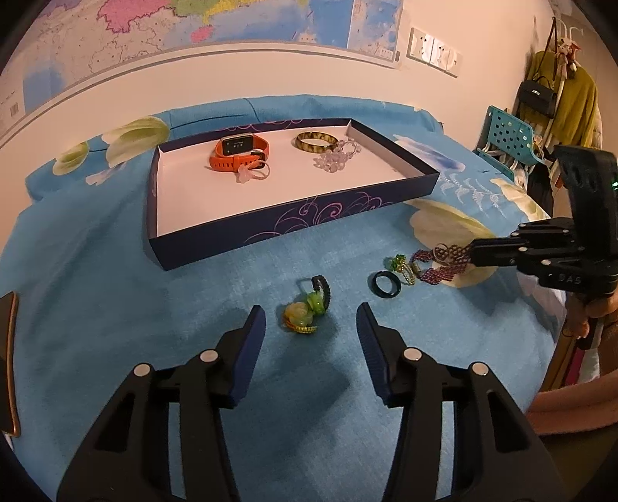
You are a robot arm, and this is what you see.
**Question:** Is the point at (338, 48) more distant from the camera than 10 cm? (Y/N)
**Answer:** Y

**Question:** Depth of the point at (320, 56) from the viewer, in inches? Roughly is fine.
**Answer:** 13 in

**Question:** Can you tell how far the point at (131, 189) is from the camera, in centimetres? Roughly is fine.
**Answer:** 21 cm

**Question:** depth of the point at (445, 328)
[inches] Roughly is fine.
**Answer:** 6 in

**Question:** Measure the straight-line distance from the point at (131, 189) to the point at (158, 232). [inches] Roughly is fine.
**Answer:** 4 in

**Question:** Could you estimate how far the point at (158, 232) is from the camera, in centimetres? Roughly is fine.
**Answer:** 17 cm

